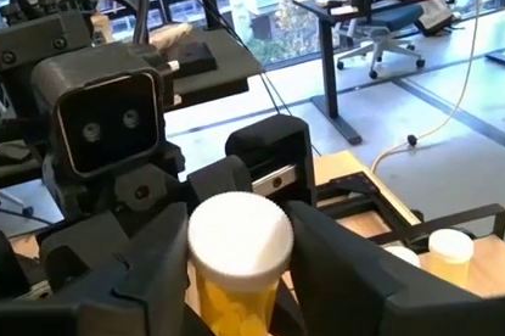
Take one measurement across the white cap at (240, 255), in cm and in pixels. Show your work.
Real span ≈ 2.5 cm
Endpoints: (240, 192), (240, 290)
Apparent span = 290 - 192 = 98 px
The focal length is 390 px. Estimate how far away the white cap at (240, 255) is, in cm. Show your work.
Distance from the camera = focal length × real span / apparent span = 390 × 2.5 / 98 = 9.9 cm
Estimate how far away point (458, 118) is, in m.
2.331
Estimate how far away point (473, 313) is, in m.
0.042
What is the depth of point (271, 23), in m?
3.595
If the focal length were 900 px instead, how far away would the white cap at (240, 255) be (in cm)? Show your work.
Distance from the camera = focal length × real span / apparent span = 900 × 2.5 / 98 = 23.0 cm
